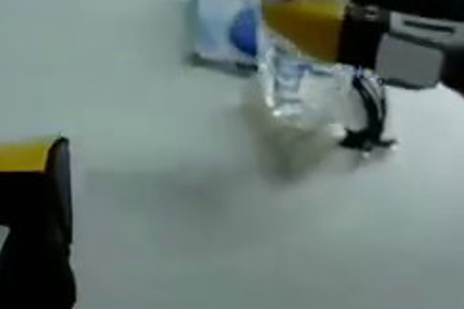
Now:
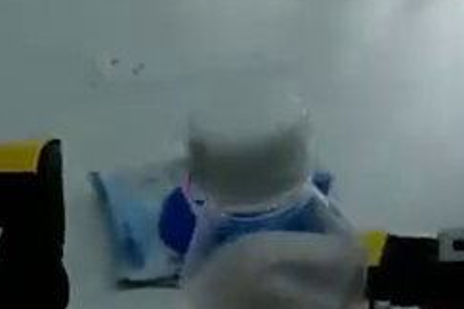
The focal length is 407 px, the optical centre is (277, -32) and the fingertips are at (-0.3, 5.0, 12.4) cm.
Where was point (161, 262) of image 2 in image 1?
[228, 51]
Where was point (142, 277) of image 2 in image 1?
[211, 56]
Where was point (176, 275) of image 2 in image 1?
[238, 63]
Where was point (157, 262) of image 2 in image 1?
[225, 50]
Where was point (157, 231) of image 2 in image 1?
[228, 33]
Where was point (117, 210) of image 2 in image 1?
[202, 9]
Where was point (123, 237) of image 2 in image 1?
[202, 27]
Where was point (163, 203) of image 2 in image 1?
[236, 15]
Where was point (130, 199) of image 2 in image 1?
[214, 6]
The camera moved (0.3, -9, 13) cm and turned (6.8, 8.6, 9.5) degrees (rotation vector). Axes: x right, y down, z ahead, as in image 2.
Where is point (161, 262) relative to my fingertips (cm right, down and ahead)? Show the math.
Same point in image 1: (228, 51)
Lens distortion: too large to triangulate
Estimated depth ≈ 25.3 cm
Right of the camera ≈ -9.3 cm
Down from the camera ≈ 23.6 cm
Offset = (right, down, depth) − fingertips = (-9.3, 23.6, 25.3) − (-0.3, 5.0, 12.4) = (-9.0, 18.6, 12.9) cm
Between the fingers? no
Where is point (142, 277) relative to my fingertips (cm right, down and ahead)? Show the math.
Same point in image 1: (211, 56)
Lens distortion: too large to triangulate
Estimated depth ≈ 23.2 cm
Right of the camera ≈ -10.4 cm
Down from the camera ≈ 23.8 cm
Offset = (right, down, depth) − fingertips = (-10.4, 23.8, 23.2) − (-0.3, 5.0, 12.4) = (-10.1, 18.8, 10.8) cm
Between the fingers? no
